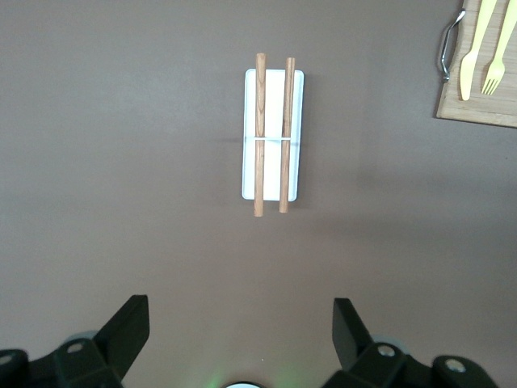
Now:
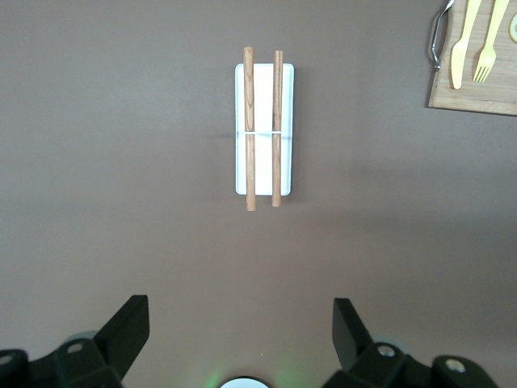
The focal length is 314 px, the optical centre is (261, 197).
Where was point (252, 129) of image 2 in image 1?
[262, 135]
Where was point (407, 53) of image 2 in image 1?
[417, 64]
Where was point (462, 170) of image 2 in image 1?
[468, 181]
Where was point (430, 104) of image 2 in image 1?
[438, 115]
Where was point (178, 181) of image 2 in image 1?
[185, 184]
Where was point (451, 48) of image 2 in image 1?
[461, 60]
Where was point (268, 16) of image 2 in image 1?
[280, 22]
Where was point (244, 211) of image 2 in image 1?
[250, 216]
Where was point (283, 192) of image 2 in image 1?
[289, 198]
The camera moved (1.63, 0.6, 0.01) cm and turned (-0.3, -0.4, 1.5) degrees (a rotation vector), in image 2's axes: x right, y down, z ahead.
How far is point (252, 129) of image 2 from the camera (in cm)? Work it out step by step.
In image 1: (262, 135)
Lens distortion: small
Without the rotation = (262, 135) rotated by (0.3, 0.4, -1.5) degrees = (263, 133)
Parallax in x = 263 − 252 = 11 px
Pixels from centre = 263 − 261 = 2 px
Depth = (focal length × move right − pixels from centre × move ahead) / parallax = (314 × 1.63 − 2 × 0.01) / 11 = (511.82 − 0.02) / 11 = 511.8 / 11 = 46.5 cm
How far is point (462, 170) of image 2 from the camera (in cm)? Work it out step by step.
In image 1: (468, 181)
Lens distortion: small
Without the rotation = (468, 181) rotated by (0.3, 0.4, -1.5) degrees = (471, 174)
Parallax in x = 471 − 462 = 9 px, too small to triangulate
Depth ≈ 58.9 cm
